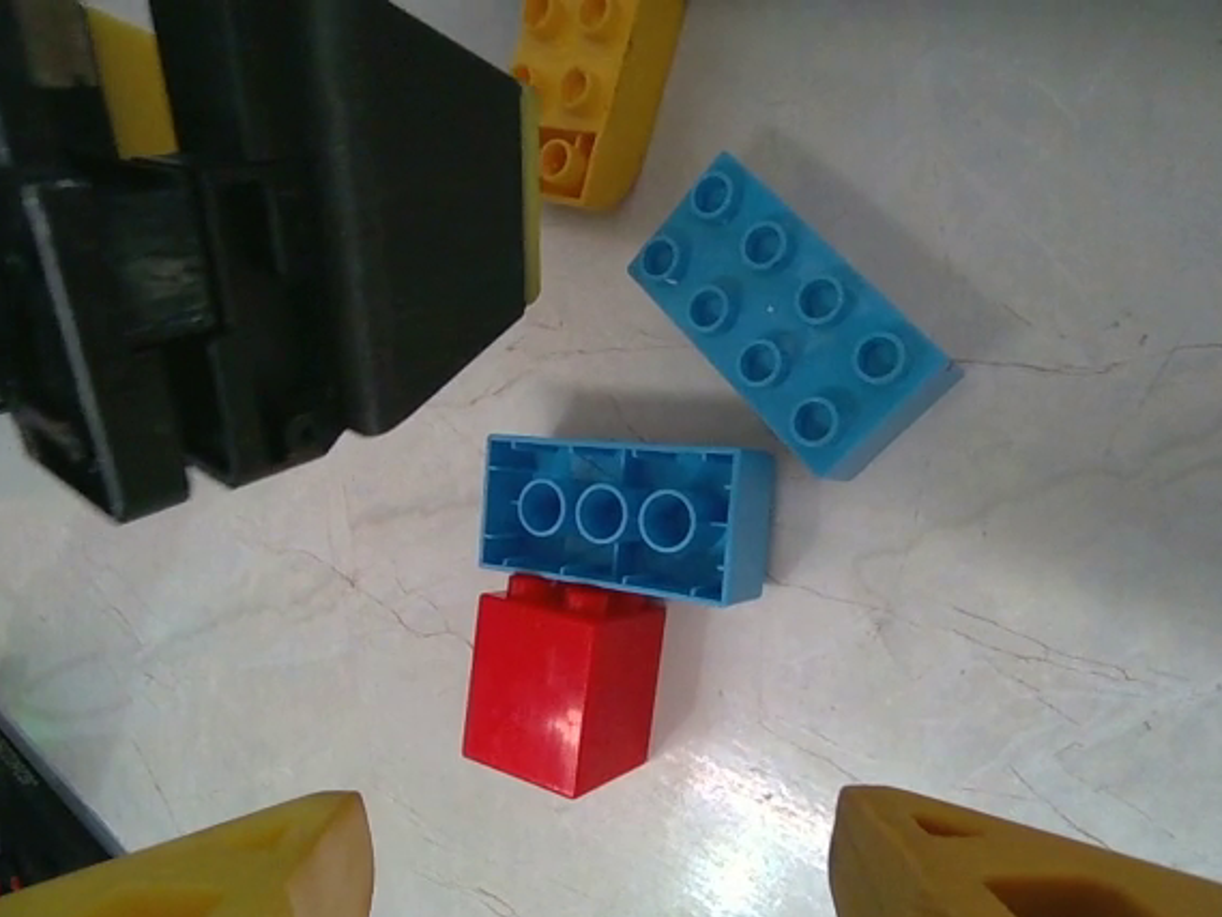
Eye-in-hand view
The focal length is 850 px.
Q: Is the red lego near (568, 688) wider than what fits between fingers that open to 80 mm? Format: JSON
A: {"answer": false}
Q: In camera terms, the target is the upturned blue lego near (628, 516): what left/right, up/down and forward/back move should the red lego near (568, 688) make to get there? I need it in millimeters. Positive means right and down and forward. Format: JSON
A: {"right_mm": 13, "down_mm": -36, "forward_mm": 2}
